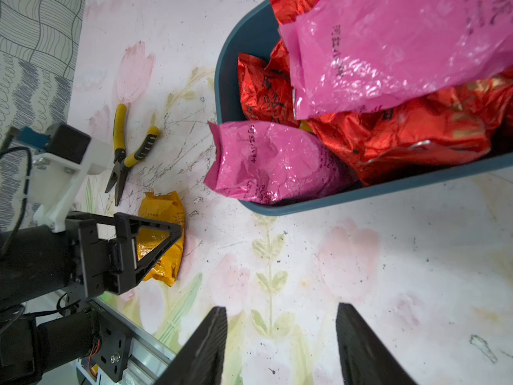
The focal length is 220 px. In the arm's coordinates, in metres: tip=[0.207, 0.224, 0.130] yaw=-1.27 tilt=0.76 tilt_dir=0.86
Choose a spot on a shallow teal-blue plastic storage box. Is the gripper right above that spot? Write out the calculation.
Shallow teal-blue plastic storage box: pixel (410, 184)
Going straight down, the gripper lands at: (340, 271)
Offset right in the picture ~ 0.056 m
Offset up in the picture ~ 0.058 m
Picture right, in the arm's axes = (cos(yaw), sin(yaw)) = (cos(-1.27), sin(-1.27)) = (0.296, -0.955)
Picture up, in the arm's axes = (-sin(yaw), cos(yaw)) = (0.955, 0.296)
Move = offset right * picture right + offset up * picture up = 0.056 * (0.296, -0.955) + 0.058 * (0.955, 0.296) = (0.072, -0.036) m
New position = tip + move = (0.207, 0.224) + (0.072, -0.036) = (0.279, 0.188) m
Length of the move = sqrt(0.072**2 + (-0.036)**2) = 0.080 m
Lined up (within 0.02 m)? 0.080 >= 0.02, so no
